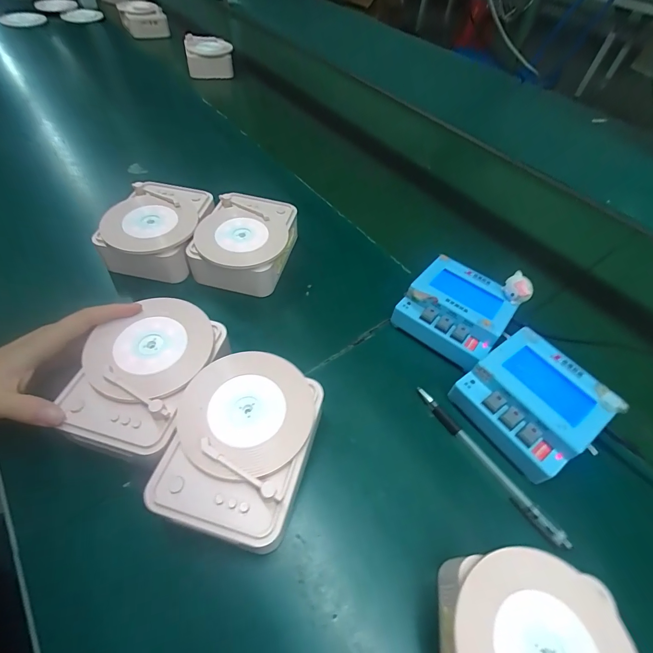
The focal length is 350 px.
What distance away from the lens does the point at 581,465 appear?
13.37 inches

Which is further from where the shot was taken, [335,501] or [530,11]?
[530,11]

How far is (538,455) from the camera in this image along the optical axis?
0.287m

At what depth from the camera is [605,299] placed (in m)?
0.455

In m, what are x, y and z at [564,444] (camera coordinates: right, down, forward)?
(0.190, 0.094, 0.281)

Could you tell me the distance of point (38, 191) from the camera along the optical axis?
1.317 m

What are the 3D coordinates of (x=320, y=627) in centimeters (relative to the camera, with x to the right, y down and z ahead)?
(-0.5, 24.7, 28.9)

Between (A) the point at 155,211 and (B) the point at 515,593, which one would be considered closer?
(B) the point at 515,593

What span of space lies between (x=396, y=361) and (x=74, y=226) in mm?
1523

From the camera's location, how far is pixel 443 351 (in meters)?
0.368

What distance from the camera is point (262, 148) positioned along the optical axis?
3.592 feet

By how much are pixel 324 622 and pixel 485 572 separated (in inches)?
6.02

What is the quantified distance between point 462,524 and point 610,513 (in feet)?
0.469

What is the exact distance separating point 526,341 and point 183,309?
1.064 ft

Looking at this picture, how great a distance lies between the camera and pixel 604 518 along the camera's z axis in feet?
1.042

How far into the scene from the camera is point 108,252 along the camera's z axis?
380mm

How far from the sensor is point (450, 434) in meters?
0.321

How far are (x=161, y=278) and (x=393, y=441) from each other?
306 millimetres

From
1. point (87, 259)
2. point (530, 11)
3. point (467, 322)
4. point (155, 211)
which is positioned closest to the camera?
point (467, 322)

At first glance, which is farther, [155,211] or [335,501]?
[155,211]

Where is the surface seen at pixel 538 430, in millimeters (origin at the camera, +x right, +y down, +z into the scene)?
(176, 87, 293)

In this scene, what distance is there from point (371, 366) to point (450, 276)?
0.136m

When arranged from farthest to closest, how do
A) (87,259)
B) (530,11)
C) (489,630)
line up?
1. (87,259)
2. (530,11)
3. (489,630)
